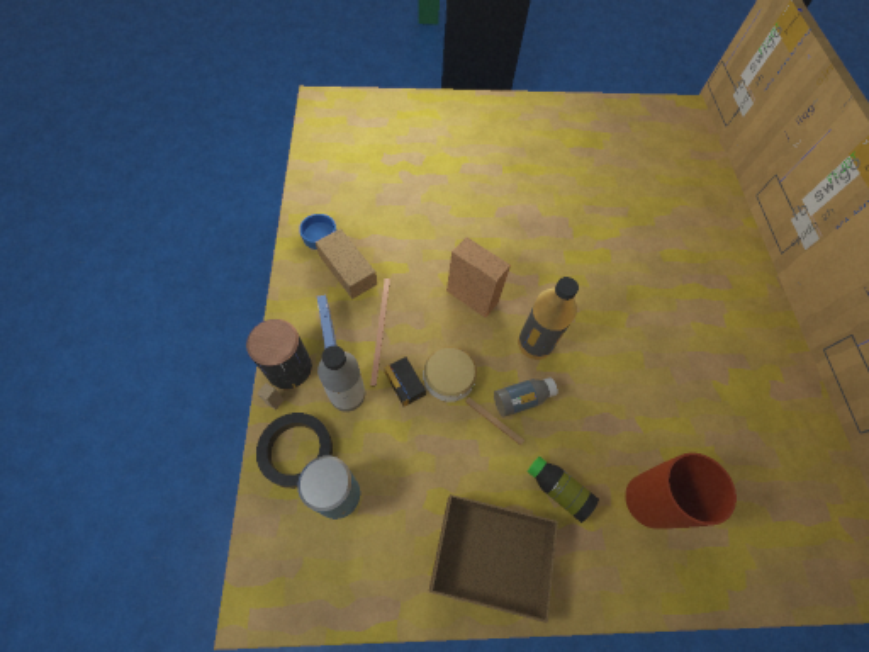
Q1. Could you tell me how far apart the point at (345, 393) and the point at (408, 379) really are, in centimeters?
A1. 11.5 centimeters

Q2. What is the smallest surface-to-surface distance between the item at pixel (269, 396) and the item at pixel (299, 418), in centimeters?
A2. 2.1 centimeters

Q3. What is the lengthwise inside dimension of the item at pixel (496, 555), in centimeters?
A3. 14.4 centimeters

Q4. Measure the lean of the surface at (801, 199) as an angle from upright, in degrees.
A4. 0 degrees

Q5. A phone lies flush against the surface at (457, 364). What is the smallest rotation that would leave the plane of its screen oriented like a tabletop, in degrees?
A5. 0 degrees

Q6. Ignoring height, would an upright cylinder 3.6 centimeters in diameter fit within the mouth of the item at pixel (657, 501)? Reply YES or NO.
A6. YES

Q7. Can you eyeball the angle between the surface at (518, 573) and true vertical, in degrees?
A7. 90 degrees

